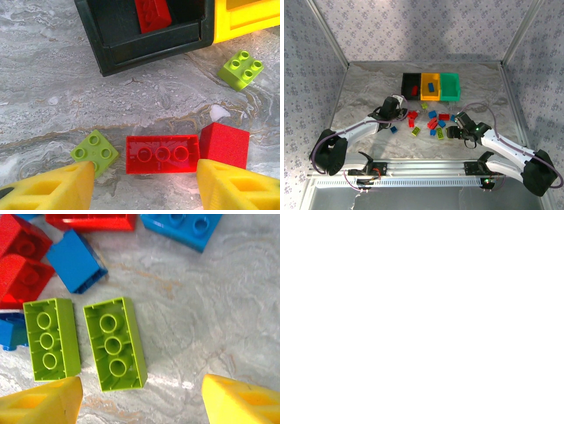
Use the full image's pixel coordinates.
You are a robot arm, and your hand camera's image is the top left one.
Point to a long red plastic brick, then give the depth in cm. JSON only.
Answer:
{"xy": [162, 154], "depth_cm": 15.4}

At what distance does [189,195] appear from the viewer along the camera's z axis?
0.158m

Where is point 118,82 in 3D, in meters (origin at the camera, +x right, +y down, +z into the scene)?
(-0.027, -0.026, 0.195)

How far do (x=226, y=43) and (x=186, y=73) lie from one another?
0.227ft

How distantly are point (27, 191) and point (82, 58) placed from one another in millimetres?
170

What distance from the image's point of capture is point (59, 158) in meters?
0.168

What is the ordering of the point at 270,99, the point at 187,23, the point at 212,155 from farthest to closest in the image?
the point at 270,99 > the point at 187,23 > the point at 212,155

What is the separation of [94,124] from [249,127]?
0.535 ft

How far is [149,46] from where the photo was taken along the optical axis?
16.6 cm

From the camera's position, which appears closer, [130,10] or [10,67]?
[10,67]

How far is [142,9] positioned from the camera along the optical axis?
0.677 ft

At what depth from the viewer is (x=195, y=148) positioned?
15.1 centimetres

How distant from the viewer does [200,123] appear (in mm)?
180

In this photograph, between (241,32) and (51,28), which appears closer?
(241,32)

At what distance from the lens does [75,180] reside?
0.230 ft

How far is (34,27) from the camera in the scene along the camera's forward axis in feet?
0.721

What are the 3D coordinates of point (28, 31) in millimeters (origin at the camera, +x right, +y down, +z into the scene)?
(-146, -95, 218)

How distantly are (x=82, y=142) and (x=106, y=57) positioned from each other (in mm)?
79
